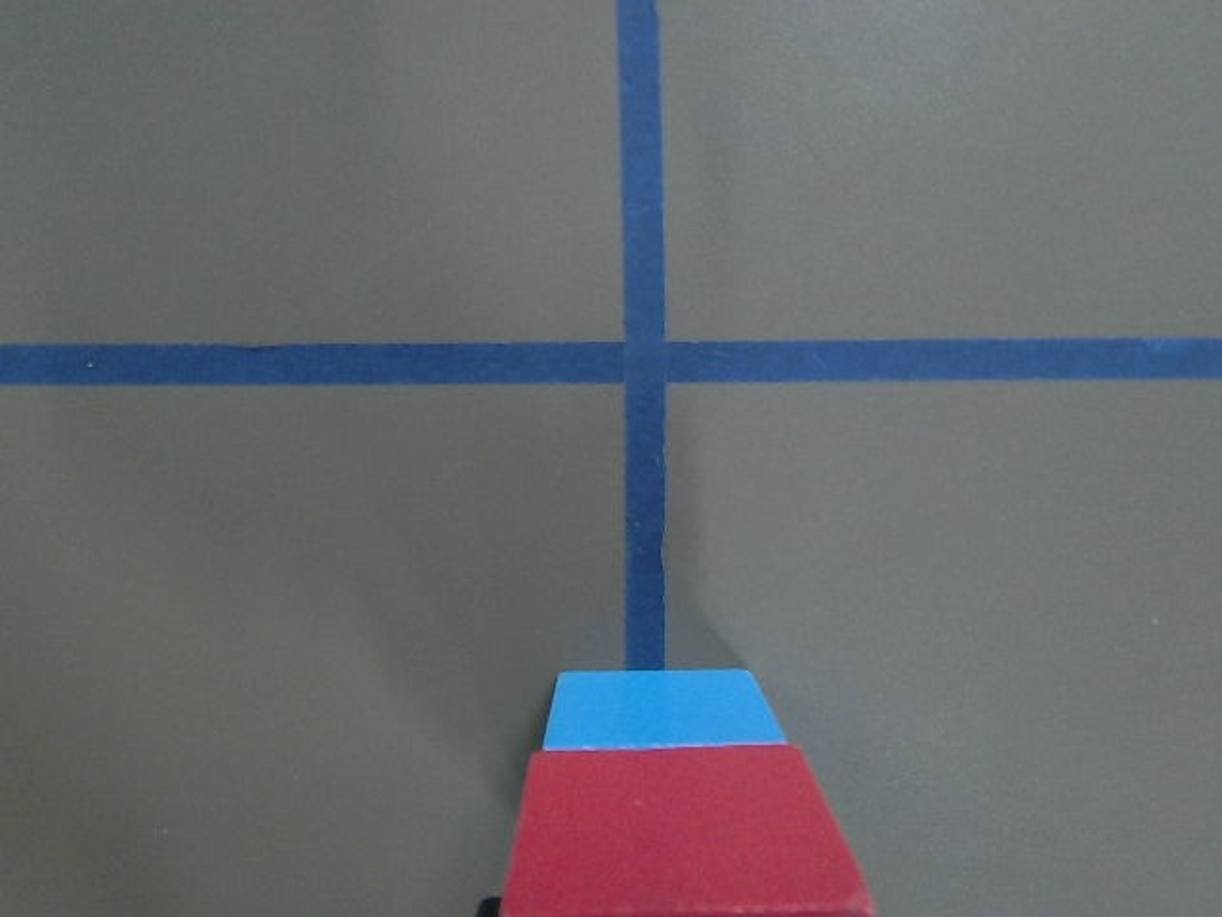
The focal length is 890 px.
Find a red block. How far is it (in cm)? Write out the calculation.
Position in the image: (711, 831)
Endpoints: (518, 831), (839, 831)
Apparent span = 839 - 518 = 321 px
Actual span ≈ 5.1 cm
Distance from the camera = focal length · actual span / apparent span = 890 · 5.1 / 321 = 14.1 cm
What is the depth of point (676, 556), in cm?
22.2
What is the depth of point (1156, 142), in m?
0.214
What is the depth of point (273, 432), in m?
0.221
